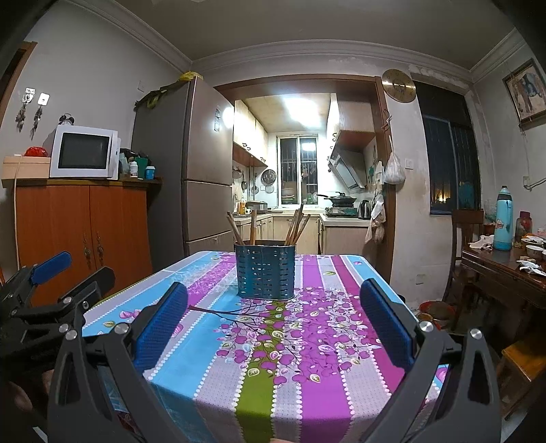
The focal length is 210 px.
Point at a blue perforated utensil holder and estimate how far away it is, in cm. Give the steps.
Pixel: (266, 265)
Endpoints: (236, 270), (294, 270)
Apparent size = 294 − 236 = 58 px
True size ≈ 14.2 cm
Depth = focal length × true size / apparent size = 210 × 14.2 / 58 = 51.4 cm
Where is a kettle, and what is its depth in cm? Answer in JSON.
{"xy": [364, 208], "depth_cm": 206.3}
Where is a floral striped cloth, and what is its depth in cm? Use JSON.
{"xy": [304, 369], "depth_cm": 25.5}
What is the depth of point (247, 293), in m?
0.51
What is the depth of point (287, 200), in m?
3.95
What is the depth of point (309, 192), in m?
3.89
